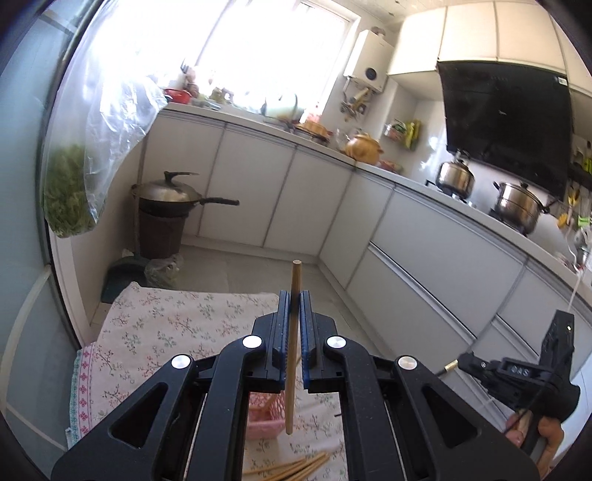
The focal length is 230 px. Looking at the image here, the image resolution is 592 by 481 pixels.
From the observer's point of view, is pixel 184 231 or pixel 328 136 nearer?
pixel 184 231

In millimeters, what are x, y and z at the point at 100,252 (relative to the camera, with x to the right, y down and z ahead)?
(-741, 42, 630)

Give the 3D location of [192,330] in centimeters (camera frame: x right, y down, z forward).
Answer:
(-23.7, 20.4, 45.8)

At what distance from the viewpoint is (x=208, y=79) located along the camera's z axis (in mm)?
1270

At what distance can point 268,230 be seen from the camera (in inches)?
53.71

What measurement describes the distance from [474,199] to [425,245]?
0.653m

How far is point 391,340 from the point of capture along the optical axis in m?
0.892

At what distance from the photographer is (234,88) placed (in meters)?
1.393

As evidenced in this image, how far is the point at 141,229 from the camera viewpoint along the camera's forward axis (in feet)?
2.848

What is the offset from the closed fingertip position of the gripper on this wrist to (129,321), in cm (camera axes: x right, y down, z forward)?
(-37.4, 14.5, 25.8)

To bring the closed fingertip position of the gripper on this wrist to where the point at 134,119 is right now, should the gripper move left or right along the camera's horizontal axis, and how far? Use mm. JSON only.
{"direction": "left", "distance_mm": 209}

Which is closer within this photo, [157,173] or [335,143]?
[157,173]

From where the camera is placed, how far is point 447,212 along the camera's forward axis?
74.6cm

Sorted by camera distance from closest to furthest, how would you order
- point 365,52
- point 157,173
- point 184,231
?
point 157,173 < point 184,231 < point 365,52

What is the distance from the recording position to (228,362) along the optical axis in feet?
0.215

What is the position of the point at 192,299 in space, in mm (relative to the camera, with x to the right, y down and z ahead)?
(-271, 152, 539)

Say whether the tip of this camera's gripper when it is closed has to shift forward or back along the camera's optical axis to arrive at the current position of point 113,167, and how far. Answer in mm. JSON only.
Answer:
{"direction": "forward", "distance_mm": 59}

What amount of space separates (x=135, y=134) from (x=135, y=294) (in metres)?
0.431

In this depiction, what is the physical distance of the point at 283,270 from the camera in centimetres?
141.6

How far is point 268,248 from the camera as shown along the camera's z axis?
1430mm

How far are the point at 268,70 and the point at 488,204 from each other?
180.0 cm

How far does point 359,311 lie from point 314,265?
534 millimetres

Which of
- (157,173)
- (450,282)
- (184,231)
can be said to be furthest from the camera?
(184,231)

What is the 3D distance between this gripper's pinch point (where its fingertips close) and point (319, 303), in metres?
1.145

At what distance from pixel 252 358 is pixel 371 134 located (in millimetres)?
1916

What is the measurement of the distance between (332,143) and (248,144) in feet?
2.544

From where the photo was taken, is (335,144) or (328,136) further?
(335,144)
